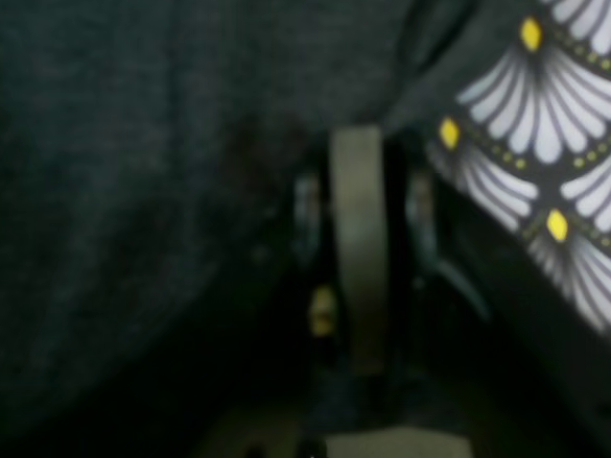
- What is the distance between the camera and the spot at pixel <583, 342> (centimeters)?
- 6.2cm.
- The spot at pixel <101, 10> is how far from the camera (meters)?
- 0.125m.
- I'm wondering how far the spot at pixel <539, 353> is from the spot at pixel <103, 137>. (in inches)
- 3.9in.
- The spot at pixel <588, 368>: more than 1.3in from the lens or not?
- Yes.
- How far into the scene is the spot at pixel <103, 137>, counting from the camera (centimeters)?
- 12.5cm.
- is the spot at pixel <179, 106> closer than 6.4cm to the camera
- No.
